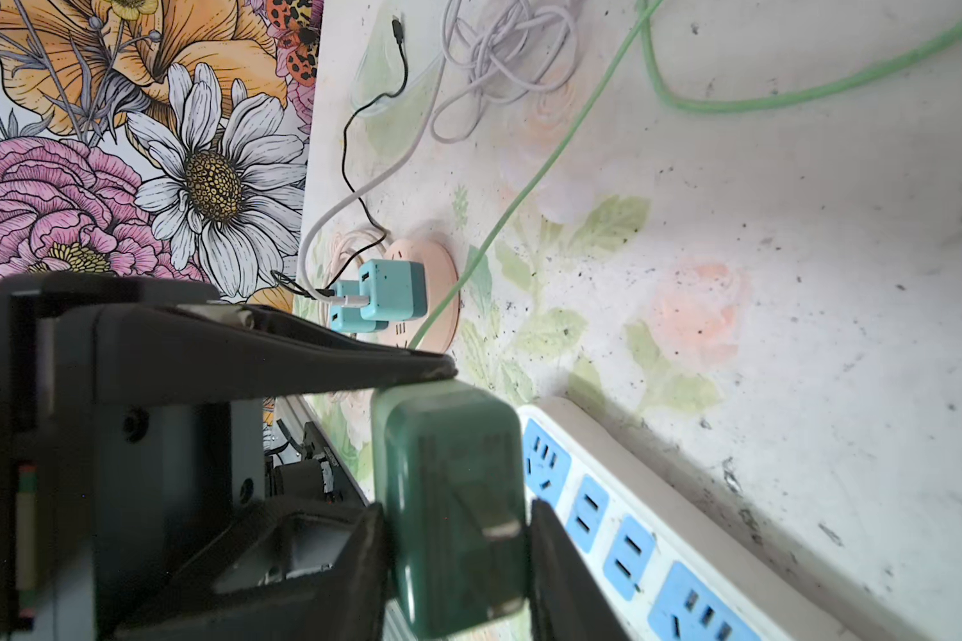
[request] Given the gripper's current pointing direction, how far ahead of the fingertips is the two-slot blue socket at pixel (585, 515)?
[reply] around 7.9 cm
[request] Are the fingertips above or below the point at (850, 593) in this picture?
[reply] above
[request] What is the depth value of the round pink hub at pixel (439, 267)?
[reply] around 35.2 cm
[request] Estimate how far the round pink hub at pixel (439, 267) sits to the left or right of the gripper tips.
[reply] 1.8 cm left
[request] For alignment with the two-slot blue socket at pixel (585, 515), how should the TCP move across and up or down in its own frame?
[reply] 6.2 cm right, then 10.7 cm down
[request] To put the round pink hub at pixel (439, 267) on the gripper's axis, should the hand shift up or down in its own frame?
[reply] down
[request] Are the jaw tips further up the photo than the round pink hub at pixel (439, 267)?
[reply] no
